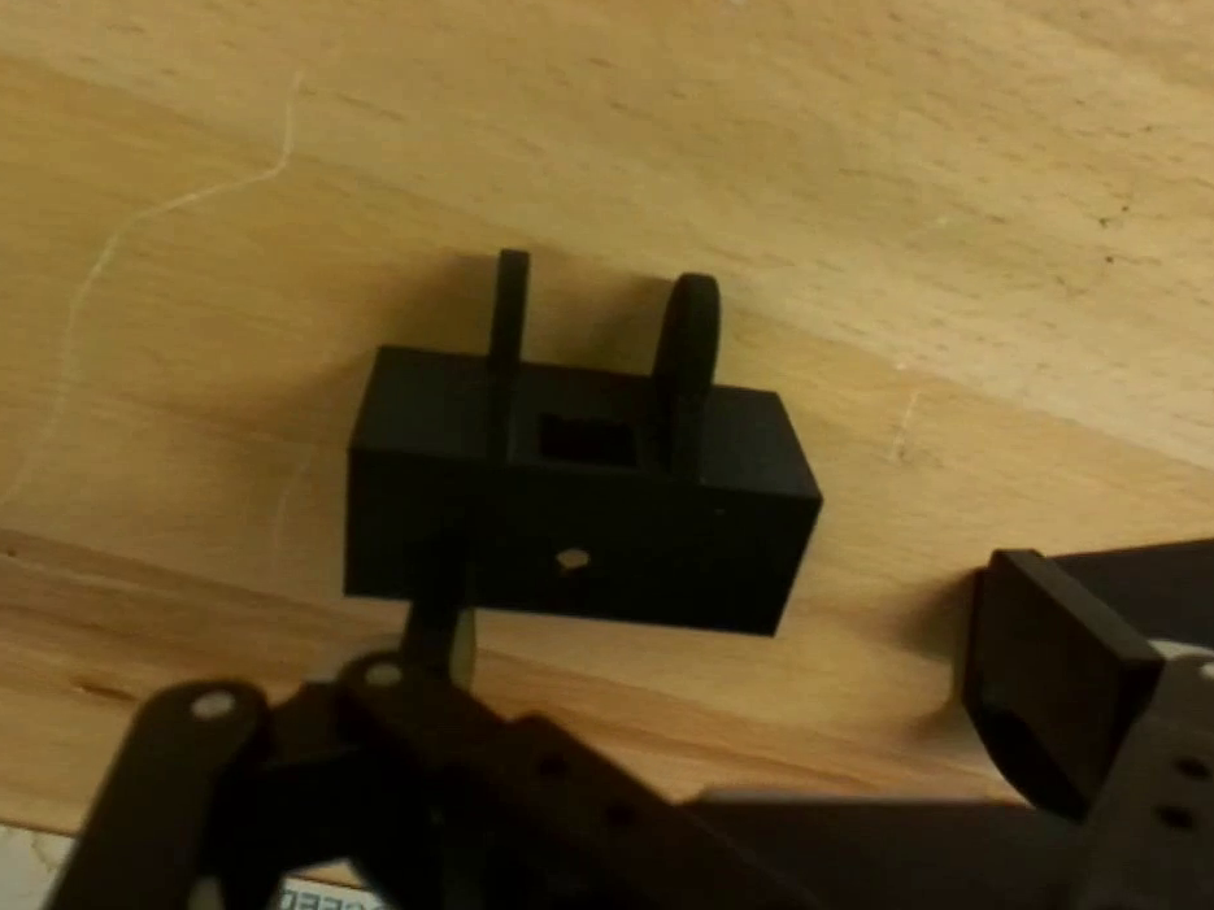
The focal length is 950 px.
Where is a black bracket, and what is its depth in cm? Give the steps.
Location: (608, 486)
Opposite edges: (359, 415), (805, 459)
Apparent size = √((805 - 359)² + (459 - 415)²) = 448 px
Actual size ≈ 7.5 cm
Depth = focal length × actual size / apparent size = 950 × 7.5 / 448 = 15.9 cm
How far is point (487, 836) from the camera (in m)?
0.091
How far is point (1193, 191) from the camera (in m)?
0.162
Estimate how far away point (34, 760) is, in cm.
24.1
